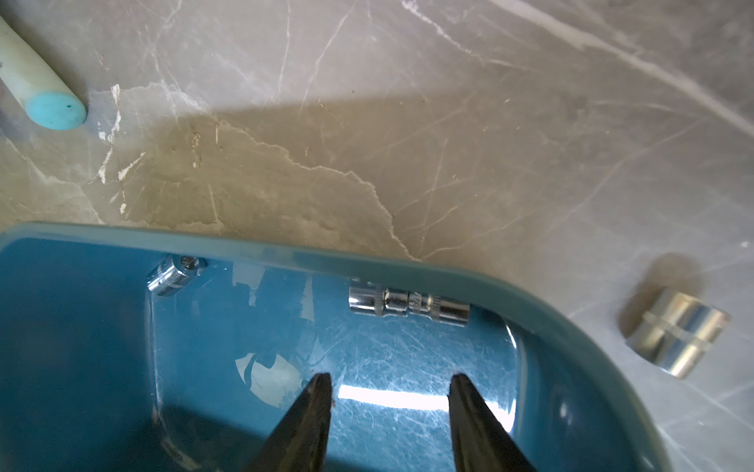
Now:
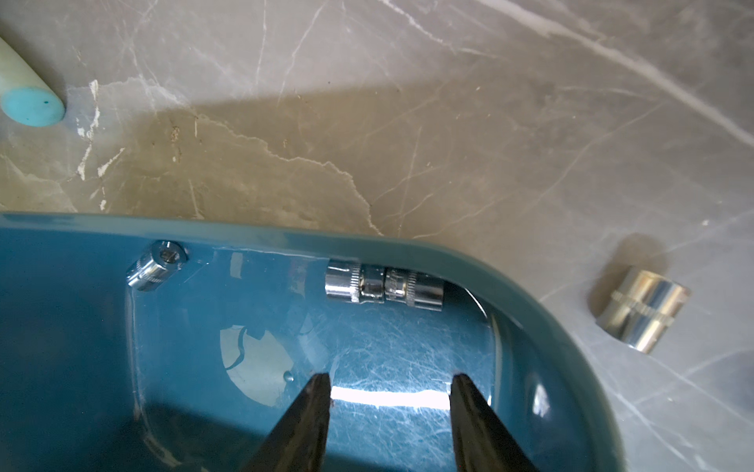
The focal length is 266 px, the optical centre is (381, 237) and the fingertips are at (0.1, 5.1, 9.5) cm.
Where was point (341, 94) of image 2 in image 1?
[365, 104]
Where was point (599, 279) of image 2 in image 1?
[629, 298]
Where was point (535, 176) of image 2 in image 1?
[564, 191]
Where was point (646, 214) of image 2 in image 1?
[681, 234]
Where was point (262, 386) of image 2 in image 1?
[280, 393]
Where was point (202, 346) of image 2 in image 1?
[219, 352]
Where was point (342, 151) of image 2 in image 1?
[365, 161]
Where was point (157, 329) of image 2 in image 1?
[175, 333]
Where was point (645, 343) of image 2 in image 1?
[681, 368]
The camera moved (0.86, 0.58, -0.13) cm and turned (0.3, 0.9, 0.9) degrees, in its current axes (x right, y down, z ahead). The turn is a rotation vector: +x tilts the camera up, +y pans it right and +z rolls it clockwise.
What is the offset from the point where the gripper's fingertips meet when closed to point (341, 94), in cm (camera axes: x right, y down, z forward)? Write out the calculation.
Same point in image 1: (365, 104)
Lens distortion: small
With the camera's turn undone = (365, 104) rotated by (-0.3, -0.9, -0.9) degrees = (359, 106)
Parallax in x = 359 - 341 = 18 px
Pixels from centre = 359 - 381 = -22 px
Depth = (focal length * move right - pixels from centre * move ahead) / parallax = (266 * 0.86 - (-22) * (-0.13)) / 18 = (228.76 - 2.86) / 18 = 225.9 / 18 = 12.6 cm
Right of the camera ≈ -1.9 cm
Down from the camera ≈ -6.3 cm
Offset = (right, down, depth) - fingertips = (-1.9, -6.3, 12.6) - (0.1, 5.1, 9.5) = (-2.0, -11.4, 3.1) cm
Between the fingers? no
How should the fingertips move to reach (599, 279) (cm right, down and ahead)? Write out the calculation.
Same point in image 1: (629, 298)
Lens distortion: small
With the camera's turn undone = (629, 298) rotated by (-0.3, -0.9, -0.9) degrees = (623, 295)
Parallax in x = 623 - 599 = 24 px
Pixels from centre = 623 - 381 = 242 px
Depth = (focal length * move right - pixels from centre * move ahead) / parallax = (266 * 0.86 - 242 * (-0.13)) / 24 = (228.76 - (-31.46)) / 24 = 260.22 / 24 = 10.8 cm
Right of the camera = (x - centre x) * depth / focal length = (599 - 381) * 10.8 / 266 = 8.9 cm
Down from the camera = (y - centre y) * depth / focal length = (279 - 237) * 10.8 / 266 = 1.7 cm
Offset = (right, down, depth) - fingertips = (8.9, 1.7, 10.8) - (0.1, 5.1, 9.5) = (8.8, -3.4, 1.3) cm
Between the fingers? no
